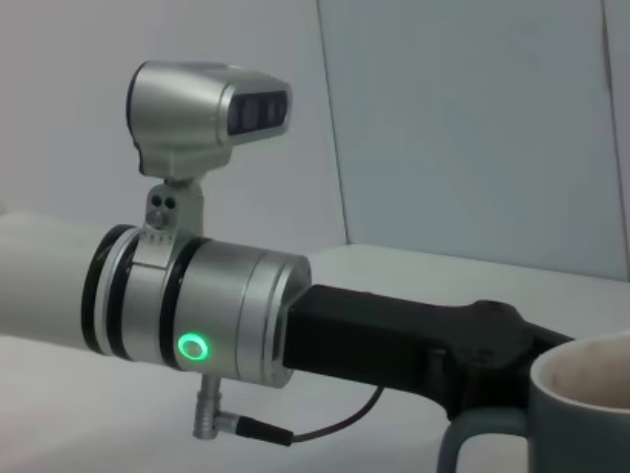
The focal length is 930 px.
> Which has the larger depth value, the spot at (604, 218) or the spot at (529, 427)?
The spot at (604, 218).
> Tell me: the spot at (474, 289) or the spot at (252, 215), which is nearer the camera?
The spot at (474, 289).
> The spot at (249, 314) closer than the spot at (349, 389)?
Yes.
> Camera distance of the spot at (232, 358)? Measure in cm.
~42.7 centimetres.
